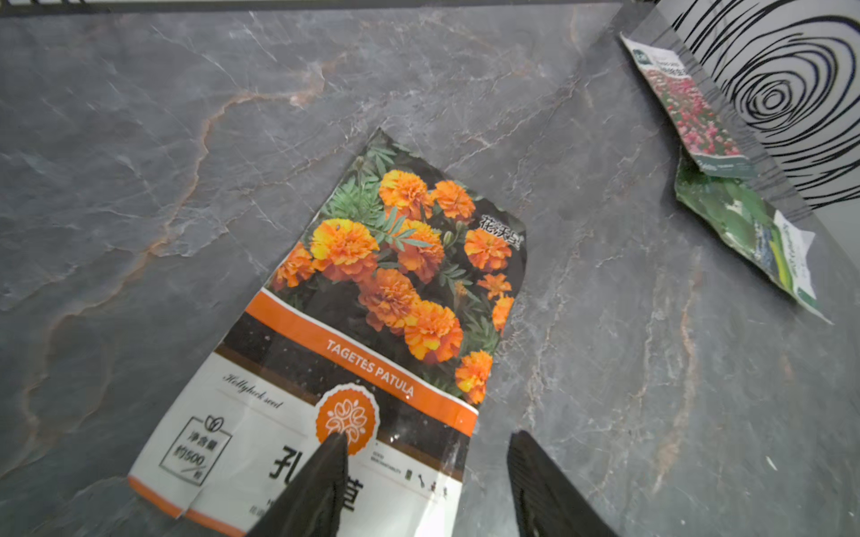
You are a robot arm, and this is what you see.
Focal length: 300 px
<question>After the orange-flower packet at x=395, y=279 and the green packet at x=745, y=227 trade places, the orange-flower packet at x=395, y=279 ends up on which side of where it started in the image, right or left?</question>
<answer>right</answer>
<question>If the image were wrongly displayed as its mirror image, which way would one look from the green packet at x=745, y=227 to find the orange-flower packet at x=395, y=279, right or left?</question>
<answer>right</answer>
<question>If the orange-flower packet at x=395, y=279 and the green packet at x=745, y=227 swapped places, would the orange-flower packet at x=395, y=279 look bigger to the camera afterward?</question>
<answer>no</answer>
